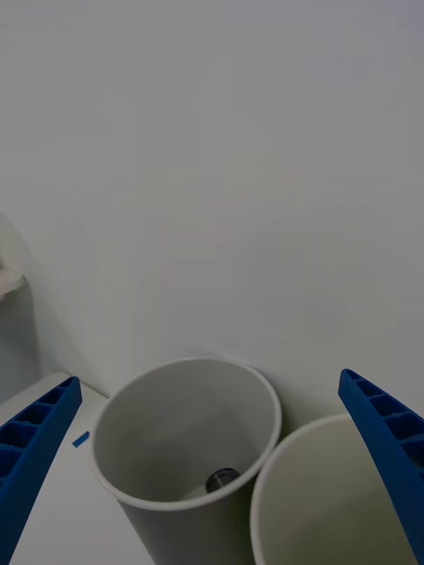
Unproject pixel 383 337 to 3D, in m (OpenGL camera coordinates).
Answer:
(0.161, -0.048, -0.316)

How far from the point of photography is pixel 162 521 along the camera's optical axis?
311mm

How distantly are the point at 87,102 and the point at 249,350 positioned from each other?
0.380m

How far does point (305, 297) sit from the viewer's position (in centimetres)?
35.5

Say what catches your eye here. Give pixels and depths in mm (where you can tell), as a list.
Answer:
- gray bin [185,442]: 497 mm
- can [221,479]

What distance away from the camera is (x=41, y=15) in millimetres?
438

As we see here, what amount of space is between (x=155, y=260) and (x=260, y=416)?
24.4cm

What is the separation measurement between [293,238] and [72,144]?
357 millimetres

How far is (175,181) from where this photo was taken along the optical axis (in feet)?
1.324

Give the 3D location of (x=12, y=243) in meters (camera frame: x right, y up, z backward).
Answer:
(-0.431, 0.093, -0.760)

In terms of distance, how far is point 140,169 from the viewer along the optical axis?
1.414 feet

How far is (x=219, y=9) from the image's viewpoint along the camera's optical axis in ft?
0.980

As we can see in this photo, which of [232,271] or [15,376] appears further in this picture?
[15,376]

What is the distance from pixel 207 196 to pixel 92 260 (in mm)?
283

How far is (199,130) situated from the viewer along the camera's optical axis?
1.173 ft

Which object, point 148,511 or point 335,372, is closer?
point 148,511

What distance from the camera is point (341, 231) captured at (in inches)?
11.98

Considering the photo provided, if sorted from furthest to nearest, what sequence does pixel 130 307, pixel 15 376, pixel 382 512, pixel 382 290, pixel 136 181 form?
1. pixel 15 376
2. pixel 130 307
3. pixel 136 181
4. pixel 382 512
5. pixel 382 290
